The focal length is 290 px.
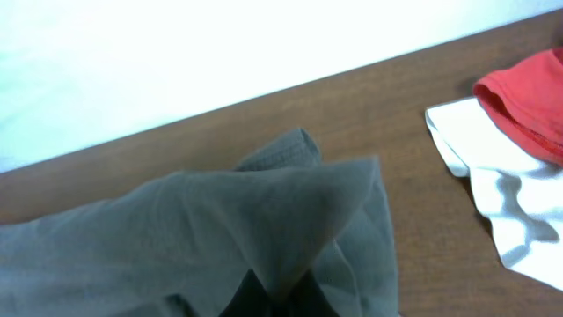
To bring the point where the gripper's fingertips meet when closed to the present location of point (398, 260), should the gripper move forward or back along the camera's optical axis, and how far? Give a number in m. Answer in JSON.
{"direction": "forward", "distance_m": 0.104}

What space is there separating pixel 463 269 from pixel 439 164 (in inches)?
3.19

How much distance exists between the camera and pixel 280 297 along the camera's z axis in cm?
6.5

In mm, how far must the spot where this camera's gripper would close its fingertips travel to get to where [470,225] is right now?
166

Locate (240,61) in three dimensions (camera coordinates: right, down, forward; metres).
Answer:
(-0.042, -0.106, 0.313)

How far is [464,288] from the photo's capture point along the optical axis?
177 mm

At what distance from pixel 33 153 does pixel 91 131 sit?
12.5 cm

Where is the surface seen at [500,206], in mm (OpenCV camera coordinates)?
(148, 33, 188)

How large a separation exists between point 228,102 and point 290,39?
11.5 centimetres

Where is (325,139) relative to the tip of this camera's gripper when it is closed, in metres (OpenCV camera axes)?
(0.046, -0.052, 0.185)

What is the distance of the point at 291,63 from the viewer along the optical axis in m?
0.317

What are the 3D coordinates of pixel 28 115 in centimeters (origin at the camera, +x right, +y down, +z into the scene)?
(-32.9, -5.5, 37.2)

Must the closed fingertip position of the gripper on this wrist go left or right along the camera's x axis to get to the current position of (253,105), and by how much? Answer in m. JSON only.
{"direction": "left", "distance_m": 0.030}

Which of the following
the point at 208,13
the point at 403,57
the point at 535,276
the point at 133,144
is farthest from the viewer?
the point at 133,144

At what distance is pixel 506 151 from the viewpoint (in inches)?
8.13

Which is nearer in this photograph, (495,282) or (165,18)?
(495,282)

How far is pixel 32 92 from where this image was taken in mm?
341

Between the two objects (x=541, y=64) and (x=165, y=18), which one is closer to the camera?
(x=541, y=64)

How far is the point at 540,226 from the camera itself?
0.170 m

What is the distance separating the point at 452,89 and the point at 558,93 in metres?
0.071

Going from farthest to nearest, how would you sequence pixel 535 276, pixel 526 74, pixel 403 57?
pixel 403 57 → pixel 526 74 → pixel 535 276

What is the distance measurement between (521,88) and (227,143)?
10.71 inches

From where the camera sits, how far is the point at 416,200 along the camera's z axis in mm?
217

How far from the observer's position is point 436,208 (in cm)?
20.9

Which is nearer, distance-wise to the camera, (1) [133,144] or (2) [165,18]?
(2) [165,18]

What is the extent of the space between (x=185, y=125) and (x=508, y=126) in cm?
33.7

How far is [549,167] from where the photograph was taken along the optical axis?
7.53 inches
